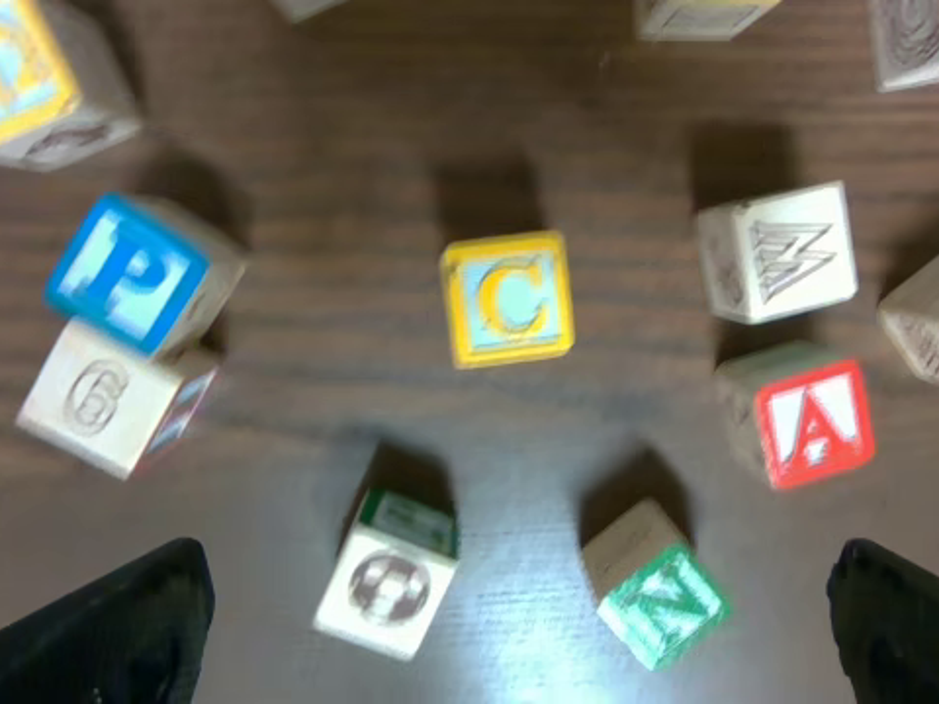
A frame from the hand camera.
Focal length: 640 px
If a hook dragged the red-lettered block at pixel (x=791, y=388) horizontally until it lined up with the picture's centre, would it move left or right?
left
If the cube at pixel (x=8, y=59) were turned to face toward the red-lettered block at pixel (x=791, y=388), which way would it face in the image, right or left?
right
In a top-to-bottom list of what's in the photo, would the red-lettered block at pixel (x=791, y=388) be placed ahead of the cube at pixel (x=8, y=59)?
no
